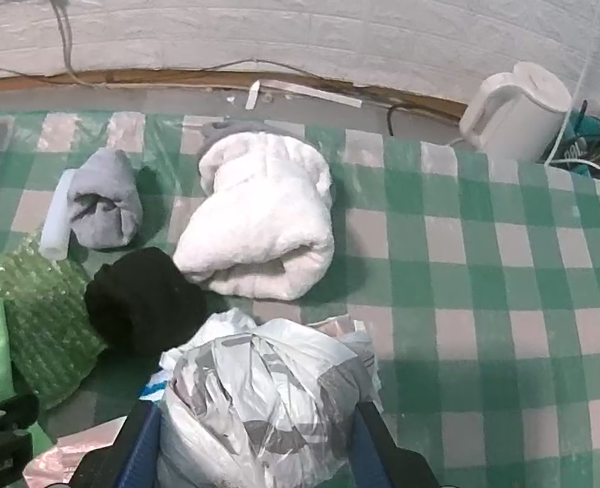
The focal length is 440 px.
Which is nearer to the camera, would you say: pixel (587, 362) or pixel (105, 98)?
pixel (587, 362)

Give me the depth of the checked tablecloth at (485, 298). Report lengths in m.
0.286 meters

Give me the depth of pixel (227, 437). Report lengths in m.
0.102 meters

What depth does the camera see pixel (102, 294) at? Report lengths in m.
0.223 meters

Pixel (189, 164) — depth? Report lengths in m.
0.301 meters

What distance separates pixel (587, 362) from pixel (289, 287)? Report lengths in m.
0.226 meters

